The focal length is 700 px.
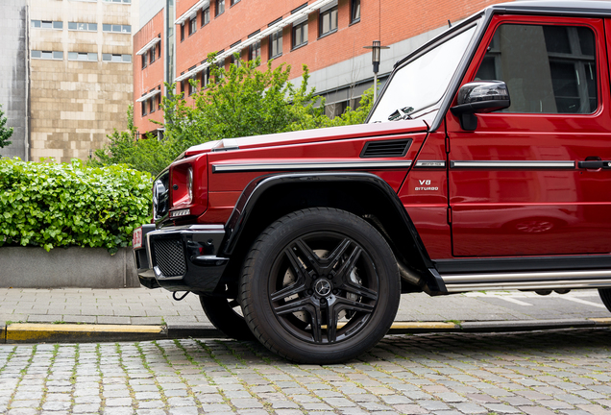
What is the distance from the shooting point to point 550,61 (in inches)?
193

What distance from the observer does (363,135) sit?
14.9 ft

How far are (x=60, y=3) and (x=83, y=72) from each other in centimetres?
738

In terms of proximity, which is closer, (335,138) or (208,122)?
(335,138)

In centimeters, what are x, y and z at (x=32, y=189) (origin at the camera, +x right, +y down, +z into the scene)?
(-318, -21, 816)

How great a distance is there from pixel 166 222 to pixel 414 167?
5.60 feet

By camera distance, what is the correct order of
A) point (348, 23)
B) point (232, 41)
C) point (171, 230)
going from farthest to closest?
1. point (232, 41)
2. point (348, 23)
3. point (171, 230)

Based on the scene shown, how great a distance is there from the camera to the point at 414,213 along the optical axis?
14.8 feet

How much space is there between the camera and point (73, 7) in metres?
74.1

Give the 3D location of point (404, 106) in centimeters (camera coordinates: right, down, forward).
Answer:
(78, -79, 548)

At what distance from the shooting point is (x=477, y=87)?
14.7 feet

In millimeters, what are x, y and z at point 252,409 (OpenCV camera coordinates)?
(-264, 1001, 3473)

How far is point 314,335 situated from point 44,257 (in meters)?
4.99

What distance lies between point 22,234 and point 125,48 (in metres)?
71.5

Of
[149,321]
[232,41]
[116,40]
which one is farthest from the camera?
[116,40]

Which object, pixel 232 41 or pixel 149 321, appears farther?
pixel 232 41

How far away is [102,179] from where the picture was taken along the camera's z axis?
28.3 ft

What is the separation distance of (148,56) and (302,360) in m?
54.1

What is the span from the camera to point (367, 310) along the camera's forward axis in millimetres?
4434

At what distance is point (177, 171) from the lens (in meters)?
4.60

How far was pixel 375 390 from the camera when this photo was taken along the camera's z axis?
3.86 meters

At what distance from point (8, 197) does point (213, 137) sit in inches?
222
